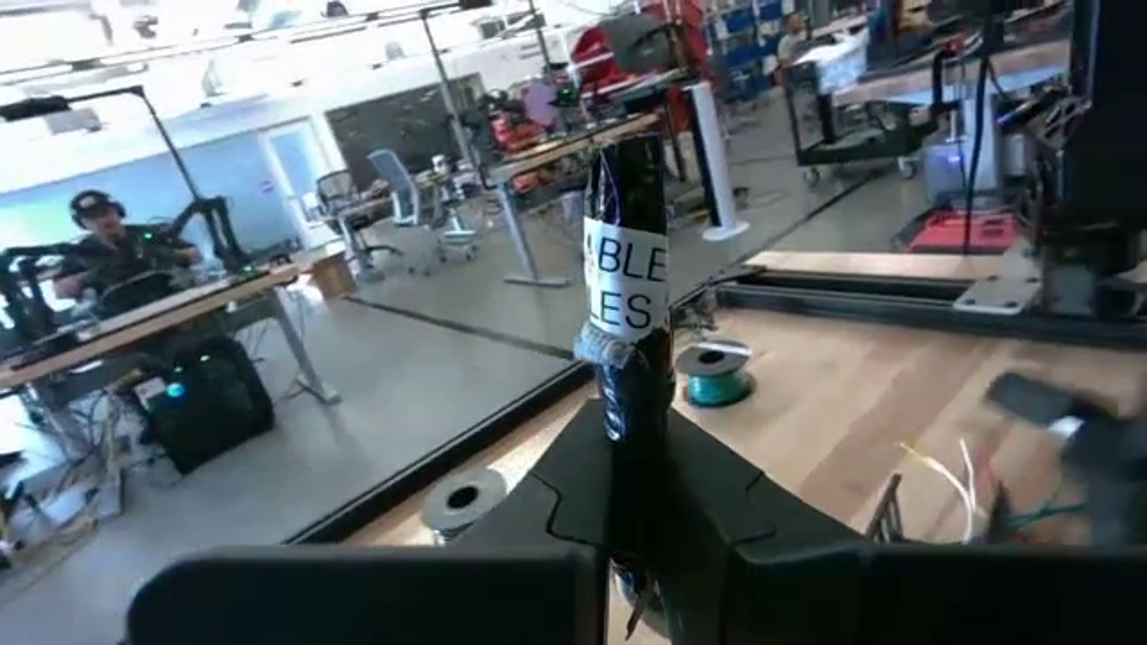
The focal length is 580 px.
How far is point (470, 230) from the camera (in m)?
4.775
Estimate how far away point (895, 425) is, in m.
0.426
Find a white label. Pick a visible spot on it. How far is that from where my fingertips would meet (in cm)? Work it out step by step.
Where the fingertips would meet: at (630, 428), depth ≈ 11.0 cm
White label: at (628, 253), depth ≈ 8.0 cm
Forward = object depth - fingertip depth = 8.0 - 11.0 = -3.0 cm
Right of the fingertips ≈ -0.3 cm
Down from the fingertips ≈ -2.9 cm
Total distance = √(forward² + right² + down²) = √((-3.0)² + (-0.3)² + (-2.9)²) = 4.2 cm
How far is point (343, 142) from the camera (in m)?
4.434
